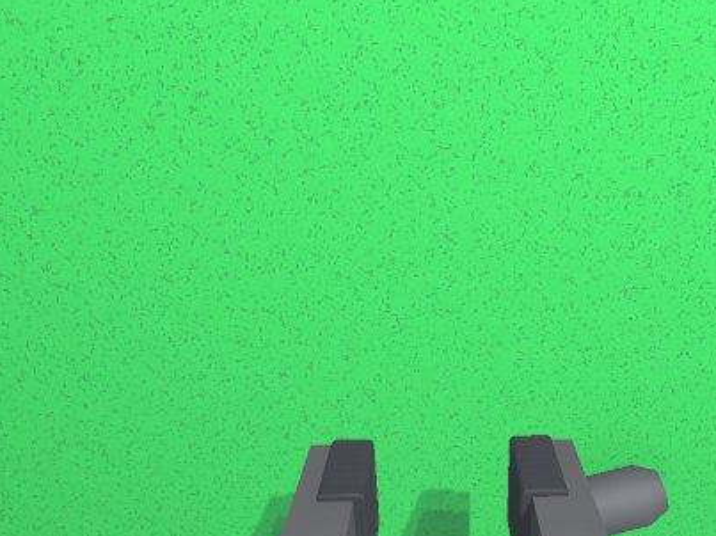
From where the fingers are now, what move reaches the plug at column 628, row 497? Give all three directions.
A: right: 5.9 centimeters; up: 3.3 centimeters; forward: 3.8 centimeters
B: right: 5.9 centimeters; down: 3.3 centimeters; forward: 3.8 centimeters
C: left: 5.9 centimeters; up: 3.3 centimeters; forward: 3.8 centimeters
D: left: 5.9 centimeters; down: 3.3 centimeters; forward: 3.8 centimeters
B
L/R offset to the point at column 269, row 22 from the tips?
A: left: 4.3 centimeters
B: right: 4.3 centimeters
A
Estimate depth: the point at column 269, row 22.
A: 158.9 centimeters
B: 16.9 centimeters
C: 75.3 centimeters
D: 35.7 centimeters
B
